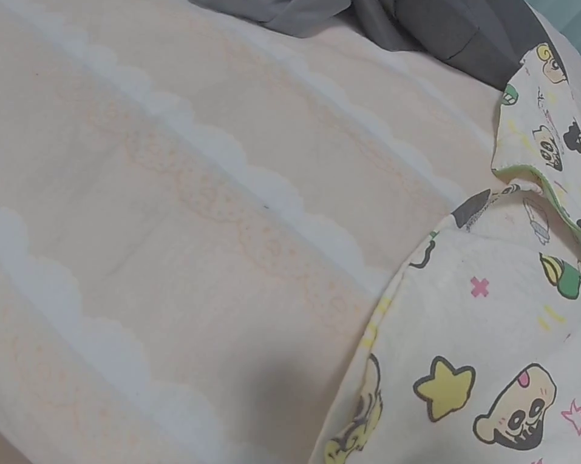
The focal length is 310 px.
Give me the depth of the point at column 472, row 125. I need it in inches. 7.7 inches or so.
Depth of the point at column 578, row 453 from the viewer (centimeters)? It's 10.5 centimeters away.
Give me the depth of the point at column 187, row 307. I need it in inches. Its depth is about 3.7 inches.
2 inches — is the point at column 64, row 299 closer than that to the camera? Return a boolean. false
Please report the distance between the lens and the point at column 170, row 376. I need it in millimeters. Roughly 84 millimeters from the viewpoint.
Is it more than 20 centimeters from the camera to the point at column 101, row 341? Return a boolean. false
